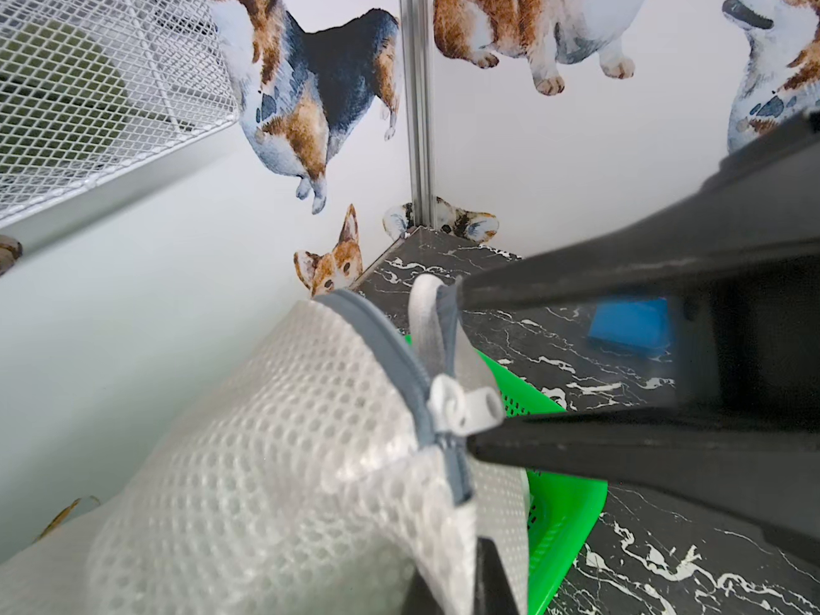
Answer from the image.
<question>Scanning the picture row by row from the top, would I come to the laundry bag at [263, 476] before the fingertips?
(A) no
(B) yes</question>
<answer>(B)</answer>
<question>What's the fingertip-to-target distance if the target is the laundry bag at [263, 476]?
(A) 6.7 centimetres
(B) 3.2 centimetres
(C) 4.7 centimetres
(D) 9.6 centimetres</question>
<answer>(C)</answer>
